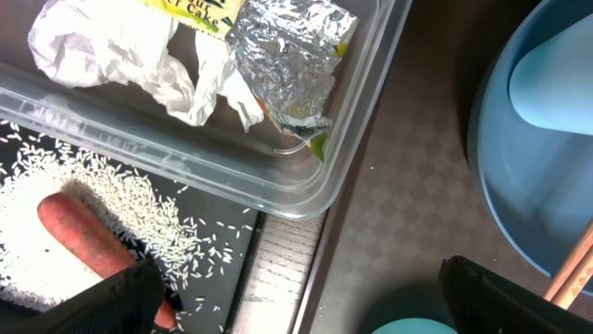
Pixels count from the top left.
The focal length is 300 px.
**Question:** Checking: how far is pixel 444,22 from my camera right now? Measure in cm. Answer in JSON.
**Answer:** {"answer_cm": 21.0}

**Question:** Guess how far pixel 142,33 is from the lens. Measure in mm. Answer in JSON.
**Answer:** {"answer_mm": 174}

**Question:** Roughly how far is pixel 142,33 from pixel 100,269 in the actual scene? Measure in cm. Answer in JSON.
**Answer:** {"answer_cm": 16.8}

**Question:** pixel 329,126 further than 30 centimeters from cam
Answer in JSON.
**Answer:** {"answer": false}

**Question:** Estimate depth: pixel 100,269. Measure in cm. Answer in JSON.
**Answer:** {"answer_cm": 21.8}

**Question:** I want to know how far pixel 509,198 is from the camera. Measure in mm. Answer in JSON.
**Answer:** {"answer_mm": 219}

